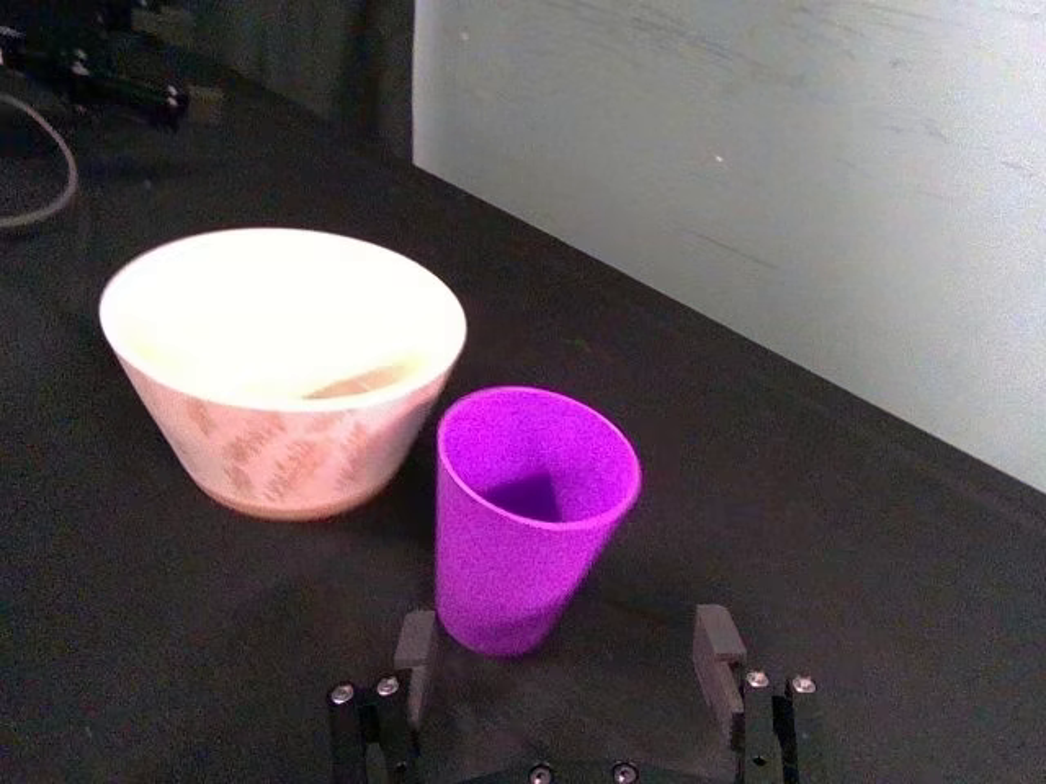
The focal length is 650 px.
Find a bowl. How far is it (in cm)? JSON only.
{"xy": [288, 355], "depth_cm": 31.7}
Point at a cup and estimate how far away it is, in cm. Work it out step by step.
Pixel: (535, 472)
Edge pixels: (538, 389), (538, 644)
Size in pixels = 644 − 389 = 255 px
Physical size ≈ 9.3 cm
Depth = focal length × physical size / size in pixels = 650 × 9.3 / 255 = 23.7 cm
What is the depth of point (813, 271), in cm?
70.7
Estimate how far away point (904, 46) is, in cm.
58.4
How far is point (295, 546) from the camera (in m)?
0.257
